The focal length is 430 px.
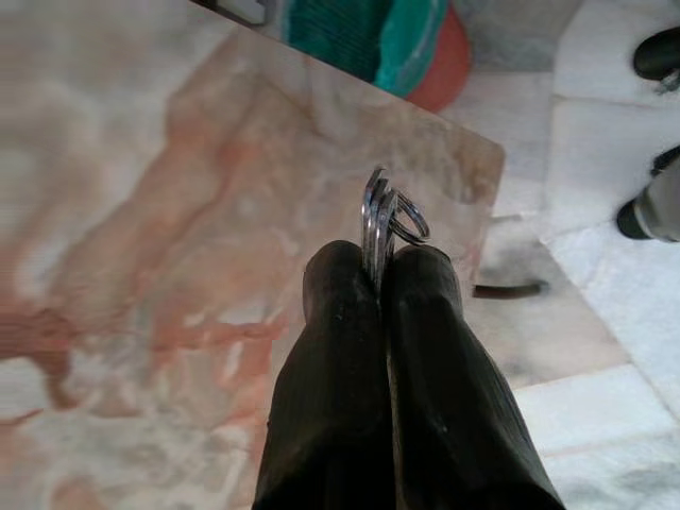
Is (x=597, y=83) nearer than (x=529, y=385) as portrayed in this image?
Yes

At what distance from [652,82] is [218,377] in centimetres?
74.0

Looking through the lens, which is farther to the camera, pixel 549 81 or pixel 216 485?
pixel 549 81

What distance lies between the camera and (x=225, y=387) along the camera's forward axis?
0.840 ft

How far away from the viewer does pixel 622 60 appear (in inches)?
25.58

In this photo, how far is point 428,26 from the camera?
54.3cm

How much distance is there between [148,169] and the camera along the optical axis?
0.186 metres

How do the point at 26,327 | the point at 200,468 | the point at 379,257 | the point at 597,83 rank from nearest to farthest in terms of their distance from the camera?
the point at 379,257 < the point at 26,327 < the point at 200,468 < the point at 597,83

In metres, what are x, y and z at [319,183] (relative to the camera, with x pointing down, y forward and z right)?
(-0.050, 0.277, -0.018)

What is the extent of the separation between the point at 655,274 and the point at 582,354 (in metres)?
0.169

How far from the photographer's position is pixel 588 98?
0.677 meters

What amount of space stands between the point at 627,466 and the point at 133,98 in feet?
2.823

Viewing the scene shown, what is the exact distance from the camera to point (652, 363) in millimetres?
659

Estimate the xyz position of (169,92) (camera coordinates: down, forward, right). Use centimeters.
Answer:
(-7.4, 18.5, -7.9)

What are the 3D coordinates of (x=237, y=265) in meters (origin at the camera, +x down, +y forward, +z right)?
(0.003, 0.240, -0.062)

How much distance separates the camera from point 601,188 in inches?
26.49

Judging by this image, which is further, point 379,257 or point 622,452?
point 622,452

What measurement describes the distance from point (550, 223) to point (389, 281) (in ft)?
2.353

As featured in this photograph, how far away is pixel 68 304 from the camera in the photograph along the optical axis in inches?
6.85

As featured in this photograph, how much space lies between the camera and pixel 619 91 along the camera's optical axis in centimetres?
65.4

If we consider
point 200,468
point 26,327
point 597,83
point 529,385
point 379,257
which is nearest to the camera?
point 379,257

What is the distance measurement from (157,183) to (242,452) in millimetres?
188

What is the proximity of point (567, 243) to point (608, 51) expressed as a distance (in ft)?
1.010
